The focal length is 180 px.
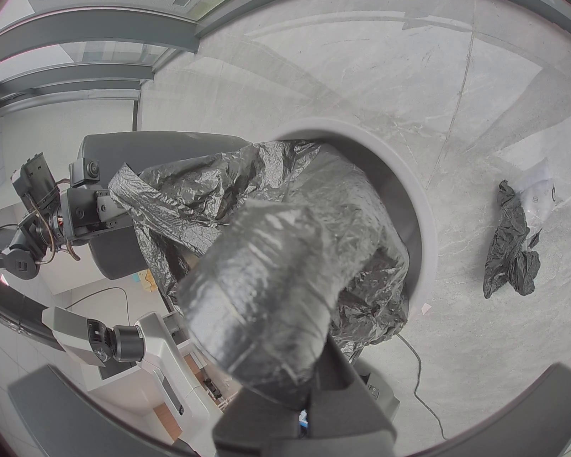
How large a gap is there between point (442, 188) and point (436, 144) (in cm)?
7.8

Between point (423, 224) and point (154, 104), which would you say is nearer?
point (423, 224)

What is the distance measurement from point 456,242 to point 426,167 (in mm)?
145

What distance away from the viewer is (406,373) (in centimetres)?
35.4

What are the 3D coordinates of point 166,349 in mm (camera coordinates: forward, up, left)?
(323, -265, 264)

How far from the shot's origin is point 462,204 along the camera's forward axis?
229 millimetres

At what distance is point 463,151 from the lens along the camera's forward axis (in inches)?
8.12

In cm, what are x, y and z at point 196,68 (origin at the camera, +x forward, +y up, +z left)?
(71.4, 82.1, 48.2)

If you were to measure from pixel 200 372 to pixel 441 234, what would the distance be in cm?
507.3

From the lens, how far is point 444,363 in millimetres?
280

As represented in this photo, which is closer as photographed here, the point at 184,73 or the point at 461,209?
the point at 461,209

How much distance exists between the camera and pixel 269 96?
44.3 cm

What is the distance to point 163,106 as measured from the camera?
1.19m

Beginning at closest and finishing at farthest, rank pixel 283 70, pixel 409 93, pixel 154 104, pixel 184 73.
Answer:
1. pixel 409 93
2. pixel 283 70
3. pixel 184 73
4. pixel 154 104

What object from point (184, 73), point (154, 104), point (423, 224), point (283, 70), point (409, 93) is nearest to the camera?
point (423, 224)

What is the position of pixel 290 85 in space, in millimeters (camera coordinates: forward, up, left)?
(388, 360, -7)

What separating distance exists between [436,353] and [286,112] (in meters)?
0.69

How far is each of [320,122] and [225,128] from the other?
623mm

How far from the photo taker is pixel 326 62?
1.012ft

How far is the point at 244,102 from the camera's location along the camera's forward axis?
0.52 meters

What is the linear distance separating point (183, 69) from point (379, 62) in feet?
4.05

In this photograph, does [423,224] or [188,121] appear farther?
[188,121]

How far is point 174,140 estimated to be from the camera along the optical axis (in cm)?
33.4
